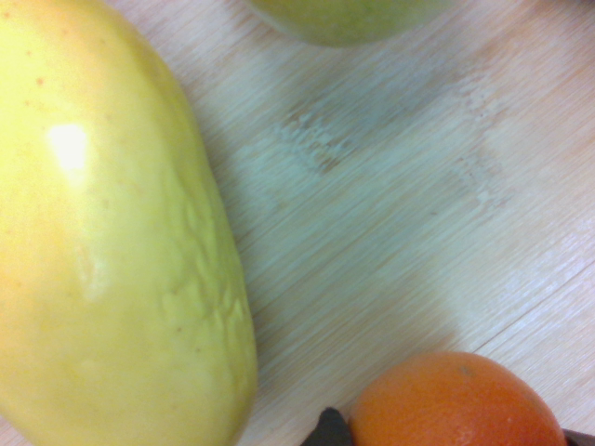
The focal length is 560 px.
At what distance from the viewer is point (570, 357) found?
17.9 cm

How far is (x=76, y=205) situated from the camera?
10.9cm

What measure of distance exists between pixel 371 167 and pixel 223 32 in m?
0.06

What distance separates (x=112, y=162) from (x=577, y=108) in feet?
0.45

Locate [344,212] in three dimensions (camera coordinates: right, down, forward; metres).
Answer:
(0.014, -0.002, 0.170)

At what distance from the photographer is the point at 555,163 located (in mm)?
173

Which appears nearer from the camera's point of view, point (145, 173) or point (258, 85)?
point (145, 173)

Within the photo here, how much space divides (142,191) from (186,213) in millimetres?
11

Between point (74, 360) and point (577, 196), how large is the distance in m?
0.15

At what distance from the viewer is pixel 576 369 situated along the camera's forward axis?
180mm

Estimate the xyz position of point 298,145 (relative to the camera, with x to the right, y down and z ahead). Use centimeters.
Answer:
(0.0, -2.2, 16.7)

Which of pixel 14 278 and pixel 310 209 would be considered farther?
pixel 310 209

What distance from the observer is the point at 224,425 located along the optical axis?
0.425 feet

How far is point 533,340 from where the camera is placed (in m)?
0.18

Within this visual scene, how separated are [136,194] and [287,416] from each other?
96 millimetres

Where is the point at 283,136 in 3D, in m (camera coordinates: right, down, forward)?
(-0.005, -0.024, 0.167)

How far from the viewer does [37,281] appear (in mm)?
108

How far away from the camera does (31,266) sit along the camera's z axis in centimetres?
10.8

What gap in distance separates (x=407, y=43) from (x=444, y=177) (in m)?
0.04

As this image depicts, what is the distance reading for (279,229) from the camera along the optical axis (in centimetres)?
17.0
